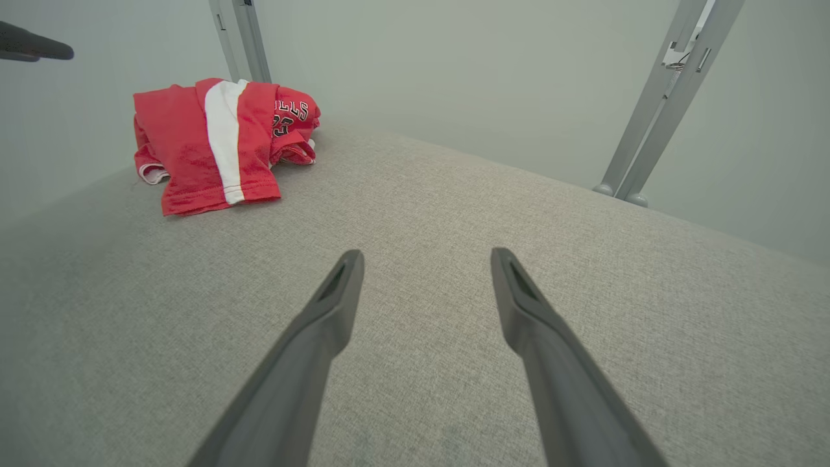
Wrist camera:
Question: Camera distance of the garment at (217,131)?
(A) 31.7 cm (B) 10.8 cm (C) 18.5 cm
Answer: A

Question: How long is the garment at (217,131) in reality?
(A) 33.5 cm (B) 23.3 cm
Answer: B

